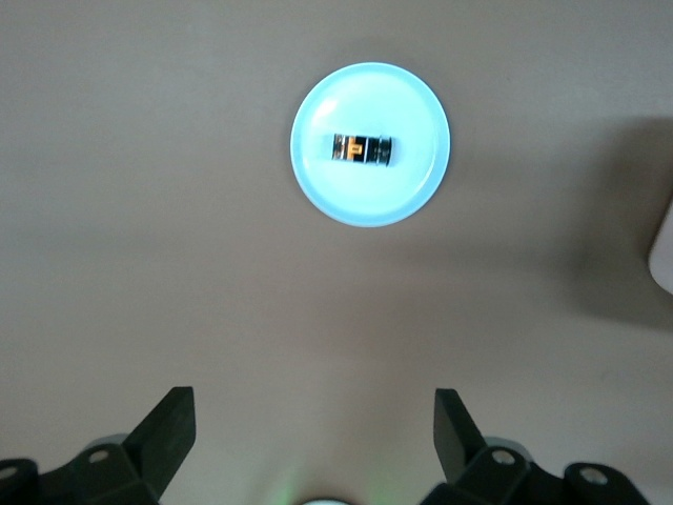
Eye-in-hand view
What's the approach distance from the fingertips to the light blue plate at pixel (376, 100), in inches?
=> Roughly 12.7in
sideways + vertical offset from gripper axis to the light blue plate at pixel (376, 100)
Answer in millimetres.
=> Right: 52mm, then up: 215mm
